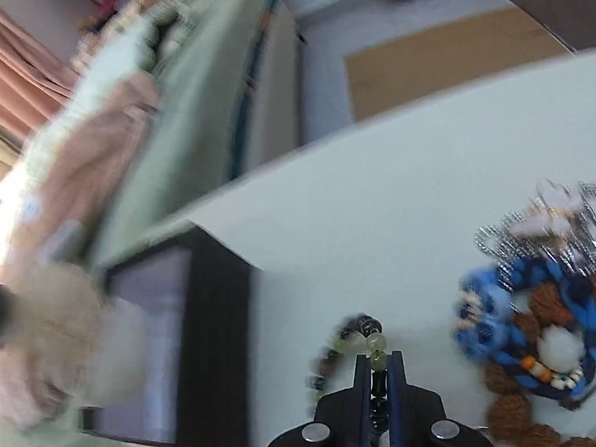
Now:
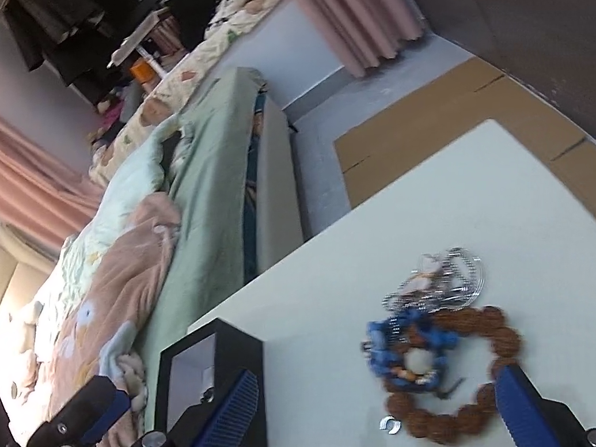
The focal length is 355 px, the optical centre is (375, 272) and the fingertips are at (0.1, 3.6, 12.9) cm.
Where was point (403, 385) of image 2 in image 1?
[533, 387]
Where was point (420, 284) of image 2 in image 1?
[556, 225]
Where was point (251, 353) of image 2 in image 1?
[236, 284]
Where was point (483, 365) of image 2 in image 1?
out of view
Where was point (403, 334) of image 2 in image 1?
[517, 299]
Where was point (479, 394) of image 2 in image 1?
out of view
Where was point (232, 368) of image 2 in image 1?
[210, 302]
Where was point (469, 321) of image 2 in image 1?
out of view
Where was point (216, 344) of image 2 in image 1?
[192, 265]
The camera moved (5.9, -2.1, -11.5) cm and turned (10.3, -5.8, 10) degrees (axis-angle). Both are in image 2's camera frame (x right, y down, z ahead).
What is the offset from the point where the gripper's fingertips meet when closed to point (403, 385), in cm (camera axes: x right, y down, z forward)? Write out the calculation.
Same point in image 1: (533, 387)
Lens distortion: noticeable, but triangulation still works here
Without the rotation = (533, 387) rotated by (-10.3, 5.8, -10) degrees = (619, 434)
Shift in x = 619 - 403 = 216 px
Pixels from centre = 619 - 375 = 244 px
Depth = (focal length * move right - pixels from centre * move ahead) / shift = (355 * 5.9 - 244 * (-11.5)) / 216 = (2094.5 - (-2806)) / 216 = 4900.5 / 216 = 22.7 cm
Right of the camera ≈ 1.9 cm
Down from the camera ≈ 7.5 cm
Offset = (right, down, depth) - fingertips = (1.9, 7.5, 22.7) - (0.1, 3.6, 12.9) = (1.8, 3.9, 9.8) cm
Would closing now pinch that exact spot? no
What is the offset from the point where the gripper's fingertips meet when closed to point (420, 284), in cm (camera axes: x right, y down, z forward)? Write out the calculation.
Same point in image 1: (556, 225)
Lens distortion: noticeable, but triangulation still works here
Without the rotation = (556, 225) rotated by (-10.3, 5.8, -10) degrees = (594, 253)
Shift in x = 594 - 420 = 174 px
Pixels from centre = 594 - 375 = 219 px
Depth = (focal length * move right - pixels from centre * move ahead) / shift = (355 * 5.9 - 219 * (-11.5)) / 174 = (2094.5 - (-2518.5)) / 174 = 4613 / 174 = 26.5 cm
Right of the camera = (x - centre x) * depth / focal length = (420 - 375) * 26.5 / 355 = 3.4 cm
Down from the camera = (y - centre y) * depth / focal length = (284 - 272) * 26.5 / 355 = 0.9 cm
Offset = (right, down, depth) - fingertips = (3.4, 0.9, 26.5) - (0.1, 3.6, 12.9) = (3.3, -2.7, 13.6) cm
Would closing now pinch that exact spot? no
